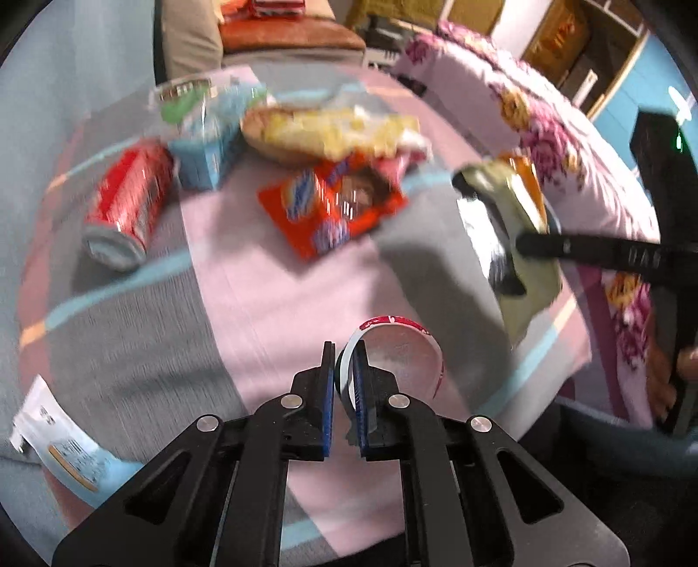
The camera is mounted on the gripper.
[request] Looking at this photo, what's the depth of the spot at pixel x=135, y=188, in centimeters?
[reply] Roughly 13.3cm
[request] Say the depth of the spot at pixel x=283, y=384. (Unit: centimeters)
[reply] Roughly 15.3cm
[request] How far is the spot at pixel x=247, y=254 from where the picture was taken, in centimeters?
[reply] Roughly 18.4cm
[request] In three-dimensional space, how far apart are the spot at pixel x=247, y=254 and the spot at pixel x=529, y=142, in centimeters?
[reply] Roughly 65.6cm
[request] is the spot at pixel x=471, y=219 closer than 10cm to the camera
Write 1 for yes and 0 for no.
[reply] 0
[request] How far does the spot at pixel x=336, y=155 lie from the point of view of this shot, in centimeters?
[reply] Roughly 16.5cm
